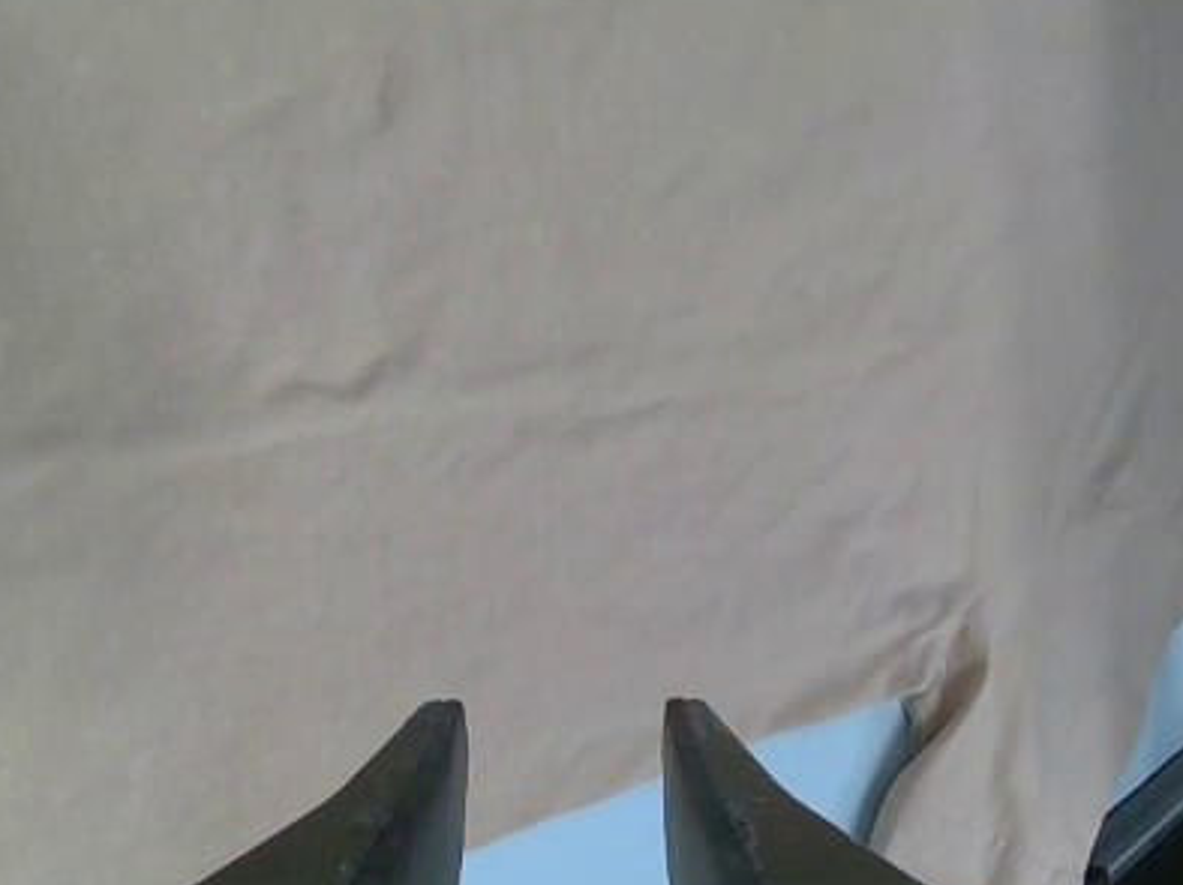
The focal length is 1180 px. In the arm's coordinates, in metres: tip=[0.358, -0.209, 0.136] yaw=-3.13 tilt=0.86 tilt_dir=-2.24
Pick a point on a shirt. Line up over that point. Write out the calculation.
Shirt: at (442, 313)
Where the gripper would land: (213, 556)
Gap right in the image ≈ 0.057 m
Gap up in the image ≈ 0.049 m
Image right, in the arm's axes = (cos(yaw), sin(yaw)) = (cos(-3.13), sin(-3.13)) = (-1.000, -0.012)
Image up, in the arm's axes = (-sin(yaw), cos(yaw)) = (0.012, -1.000)
Move = gap right · image right + gap up · image up = 0.057 · (-1.000, -0.012) + 0.049 · (0.012, -1.000) = (-0.056, -0.050) m
Target = tip + move = (0.358, -0.209) + (-0.056, -0.050) = (0.302, -0.259) m
Distance to move = √((-0.056)² + (-0.050)²) = 0.075 m
Lined up before moving (within 0.02 m)? 0.075 ≥ 0.02, so no
